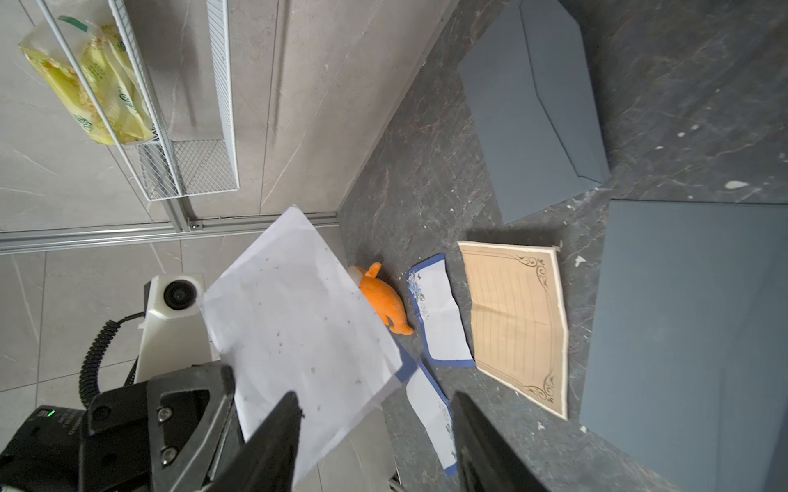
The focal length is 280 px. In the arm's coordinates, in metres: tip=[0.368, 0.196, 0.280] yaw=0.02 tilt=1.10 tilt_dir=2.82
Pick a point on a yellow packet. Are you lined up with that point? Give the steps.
Yellow packet: pixel (93, 79)
Where the gripper would land if lowered vertically: (673, 290)
Error right in the picture ~ -0.308 m
Error up in the picture ~ 0.171 m
Picture right, in the arm's axes = (cos(yaw), sin(yaw)) = (cos(0.02), sin(0.02)) = (1.000, 0.020)
Picture up, in the arm's axes = (-sin(yaw), cos(yaw)) = (-0.020, 1.000)
Move = error right * picture right + error up * picture up = -0.308 * (1.000, 0.020) + 0.171 * (-0.020, 1.000) = (-0.311, 0.165) m
Target = tip + move = (0.368, 0.196) + (-0.311, 0.165) = (0.057, 0.361) m
Length of the move = sqrt((-0.311)**2 + 0.165**2) = 0.352 m
Lined up (within 0.02 m)? 0.352 >= 0.02, so no
